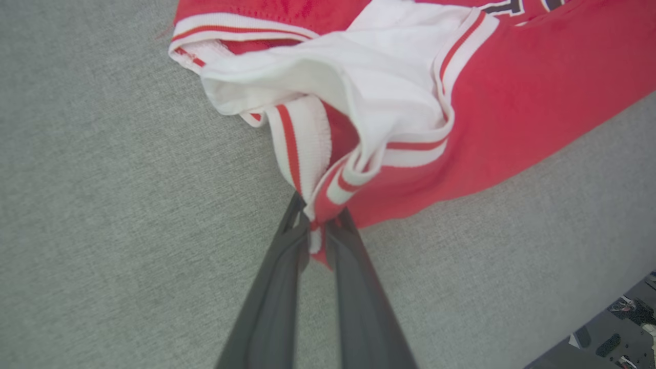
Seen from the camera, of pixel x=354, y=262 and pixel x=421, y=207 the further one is pixel x=421, y=207.
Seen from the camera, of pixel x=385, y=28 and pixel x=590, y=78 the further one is pixel x=590, y=78.
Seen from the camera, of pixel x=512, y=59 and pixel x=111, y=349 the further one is pixel x=512, y=59.
